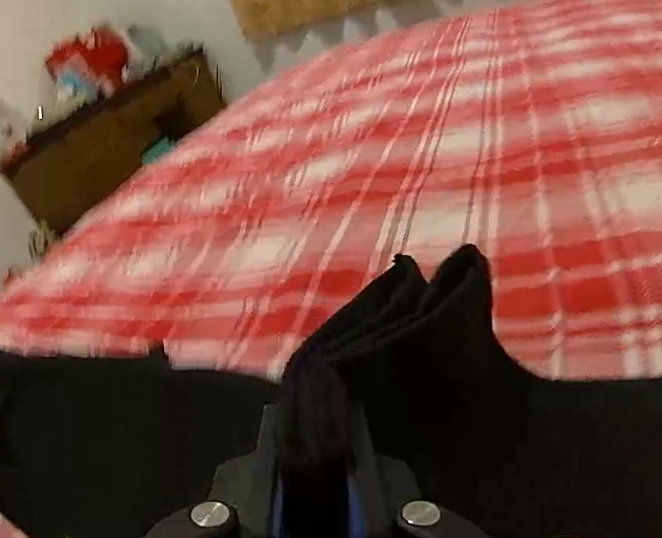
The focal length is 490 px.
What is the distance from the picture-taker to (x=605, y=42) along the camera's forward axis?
61.4 cm

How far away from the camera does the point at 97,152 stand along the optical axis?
182.0 cm

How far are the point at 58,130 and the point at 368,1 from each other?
58.72 inches

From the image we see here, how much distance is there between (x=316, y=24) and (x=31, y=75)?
1.518 meters

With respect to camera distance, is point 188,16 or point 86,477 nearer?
point 86,477

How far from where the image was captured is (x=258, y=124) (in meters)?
0.852

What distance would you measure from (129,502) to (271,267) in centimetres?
22.8

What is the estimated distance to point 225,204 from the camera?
0.584m

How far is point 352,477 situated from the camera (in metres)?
0.084

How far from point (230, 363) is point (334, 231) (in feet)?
0.498

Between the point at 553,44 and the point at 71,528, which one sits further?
the point at 553,44

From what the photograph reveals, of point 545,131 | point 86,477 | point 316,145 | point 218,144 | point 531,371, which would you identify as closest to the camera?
point 531,371

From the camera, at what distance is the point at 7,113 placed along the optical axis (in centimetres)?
175.1

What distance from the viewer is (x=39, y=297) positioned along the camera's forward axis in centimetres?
54.9

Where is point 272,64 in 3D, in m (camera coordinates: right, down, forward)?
(-0.304, -1.112, 2.446)

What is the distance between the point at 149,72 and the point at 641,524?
2.509 m

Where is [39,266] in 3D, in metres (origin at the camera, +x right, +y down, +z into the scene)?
(-0.460, -0.009, 0.669)

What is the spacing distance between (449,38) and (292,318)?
90.4cm

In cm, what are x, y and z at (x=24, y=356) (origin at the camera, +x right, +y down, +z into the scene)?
(-28.7, 8.0, 38.3)

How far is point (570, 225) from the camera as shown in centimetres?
29.5

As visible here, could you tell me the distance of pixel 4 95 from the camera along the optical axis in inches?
74.81

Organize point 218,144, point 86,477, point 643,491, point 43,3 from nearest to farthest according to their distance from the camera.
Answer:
1. point 643,491
2. point 86,477
3. point 218,144
4. point 43,3

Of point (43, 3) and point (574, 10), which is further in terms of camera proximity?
point (43, 3)
